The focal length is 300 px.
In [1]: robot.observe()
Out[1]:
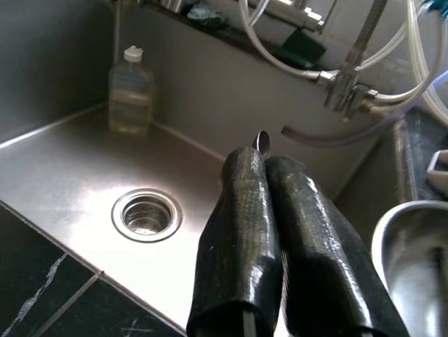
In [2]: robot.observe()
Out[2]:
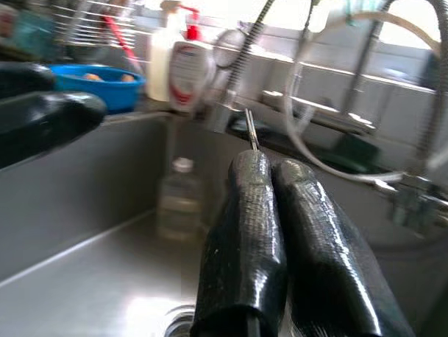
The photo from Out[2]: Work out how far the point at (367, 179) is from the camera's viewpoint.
The depth is 401mm.
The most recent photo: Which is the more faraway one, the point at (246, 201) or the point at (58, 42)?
The point at (58, 42) is the more distant one.
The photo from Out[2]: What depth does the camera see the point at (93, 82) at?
I'd estimate 478mm.
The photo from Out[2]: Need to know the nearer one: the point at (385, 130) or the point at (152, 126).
The point at (385, 130) is closest.
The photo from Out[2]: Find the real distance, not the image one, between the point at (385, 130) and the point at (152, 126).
They're about 396mm apart.
